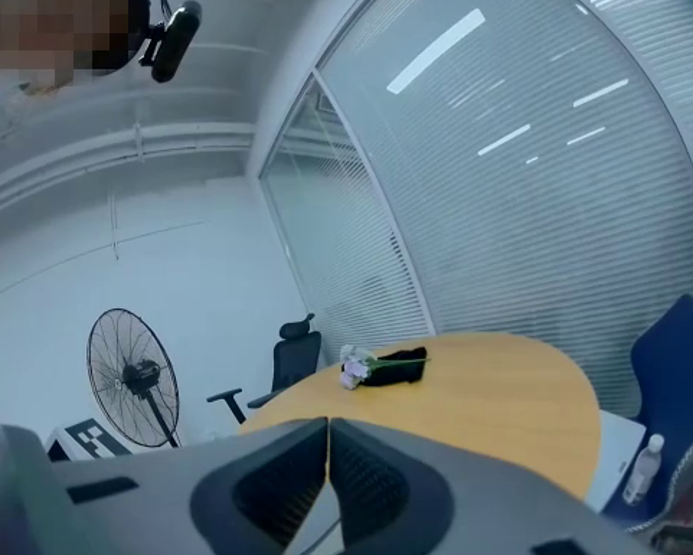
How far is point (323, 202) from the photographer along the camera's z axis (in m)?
1.36

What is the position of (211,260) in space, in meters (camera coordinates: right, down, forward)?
(-1.164, -0.176, 1.677)

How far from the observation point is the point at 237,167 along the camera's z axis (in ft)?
6.92

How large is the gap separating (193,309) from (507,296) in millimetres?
1988

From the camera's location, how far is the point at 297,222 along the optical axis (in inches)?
65.23

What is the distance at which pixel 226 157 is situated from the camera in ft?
6.85

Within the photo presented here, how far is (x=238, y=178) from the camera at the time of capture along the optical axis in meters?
2.07

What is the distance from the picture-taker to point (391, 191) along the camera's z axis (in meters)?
0.98

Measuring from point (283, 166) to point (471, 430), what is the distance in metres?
1.93

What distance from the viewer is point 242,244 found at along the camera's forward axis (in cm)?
186.7

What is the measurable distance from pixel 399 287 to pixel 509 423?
80.2cm

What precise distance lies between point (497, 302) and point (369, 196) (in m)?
0.75

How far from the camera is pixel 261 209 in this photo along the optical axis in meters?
2.08

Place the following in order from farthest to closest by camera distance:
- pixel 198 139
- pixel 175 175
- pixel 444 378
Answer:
1. pixel 175 175
2. pixel 198 139
3. pixel 444 378

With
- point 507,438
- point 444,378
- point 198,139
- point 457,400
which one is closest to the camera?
point 507,438

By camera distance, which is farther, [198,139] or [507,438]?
[198,139]

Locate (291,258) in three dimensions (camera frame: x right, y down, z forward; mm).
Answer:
(-477, -170, 1859)

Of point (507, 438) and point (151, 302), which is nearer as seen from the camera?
point (507, 438)

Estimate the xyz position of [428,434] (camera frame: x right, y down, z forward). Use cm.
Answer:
(16.4, 29.6, 33.8)

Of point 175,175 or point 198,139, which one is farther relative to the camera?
point 175,175

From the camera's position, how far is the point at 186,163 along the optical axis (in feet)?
5.98

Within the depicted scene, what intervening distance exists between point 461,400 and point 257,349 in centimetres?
162.6

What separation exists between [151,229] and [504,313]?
2468 millimetres
